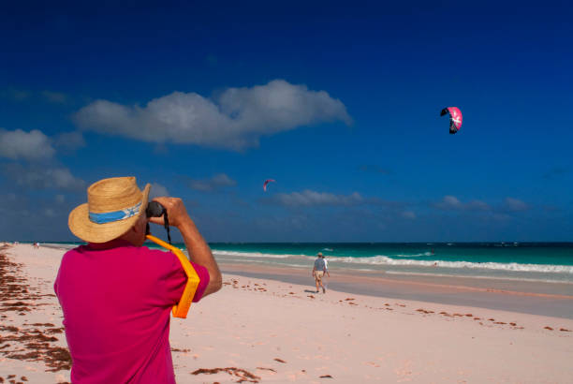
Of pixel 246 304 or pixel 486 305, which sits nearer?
pixel 246 304

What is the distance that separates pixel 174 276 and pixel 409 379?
198 inches

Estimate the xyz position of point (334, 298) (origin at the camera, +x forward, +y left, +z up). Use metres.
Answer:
(14.88, -1.68, -3.70)

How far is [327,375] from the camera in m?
5.62

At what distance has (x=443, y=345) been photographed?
24.7 ft

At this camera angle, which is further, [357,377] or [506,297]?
[506,297]

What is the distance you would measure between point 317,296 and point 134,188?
14.2 meters

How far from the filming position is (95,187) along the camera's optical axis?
1.66m

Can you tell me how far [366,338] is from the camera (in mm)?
7727

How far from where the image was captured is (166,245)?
172 centimetres

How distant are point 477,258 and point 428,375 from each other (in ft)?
163

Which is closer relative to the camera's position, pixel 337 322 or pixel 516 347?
pixel 516 347

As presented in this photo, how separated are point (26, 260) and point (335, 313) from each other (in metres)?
26.9

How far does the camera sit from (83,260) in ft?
5.27

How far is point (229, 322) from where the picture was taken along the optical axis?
848 centimetres

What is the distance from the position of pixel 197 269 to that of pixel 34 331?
6.54 meters

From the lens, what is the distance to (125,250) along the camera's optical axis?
1.59 meters

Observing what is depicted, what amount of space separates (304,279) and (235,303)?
41.0ft

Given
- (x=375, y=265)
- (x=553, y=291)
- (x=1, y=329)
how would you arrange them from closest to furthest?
(x=1, y=329) → (x=553, y=291) → (x=375, y=265)

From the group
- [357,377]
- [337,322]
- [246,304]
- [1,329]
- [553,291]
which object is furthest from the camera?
[553,291]

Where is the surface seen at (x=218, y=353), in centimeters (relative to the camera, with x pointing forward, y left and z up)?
(622, 99, -235)

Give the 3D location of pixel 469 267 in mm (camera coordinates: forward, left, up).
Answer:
(35125, -15035, -6191)

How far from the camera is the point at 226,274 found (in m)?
24.9
